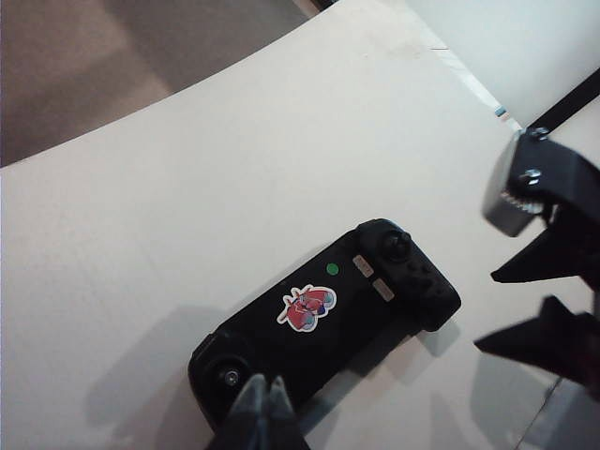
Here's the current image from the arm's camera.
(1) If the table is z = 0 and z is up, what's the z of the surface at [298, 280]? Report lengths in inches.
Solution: Approximately 1.0 inches.
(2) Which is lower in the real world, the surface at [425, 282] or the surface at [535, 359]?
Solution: The surface at [425, 282].
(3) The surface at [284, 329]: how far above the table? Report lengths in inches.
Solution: Approximately 1.1 inches.
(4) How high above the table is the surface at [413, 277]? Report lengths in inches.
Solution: Approximately 1.6 inches.
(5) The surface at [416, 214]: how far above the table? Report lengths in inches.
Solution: Approximately 0.0 inches.
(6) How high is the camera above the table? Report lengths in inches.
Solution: Approximately 13.4 inches.
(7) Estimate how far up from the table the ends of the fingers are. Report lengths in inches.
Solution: Approximately 9.5 inches.
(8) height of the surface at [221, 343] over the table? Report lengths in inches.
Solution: Approximately 1.4 inches.
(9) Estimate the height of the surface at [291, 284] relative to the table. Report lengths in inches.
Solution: Approximately 1.0 inches.
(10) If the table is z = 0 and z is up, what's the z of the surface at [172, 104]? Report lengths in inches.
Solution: Approximately 0.0 inches.
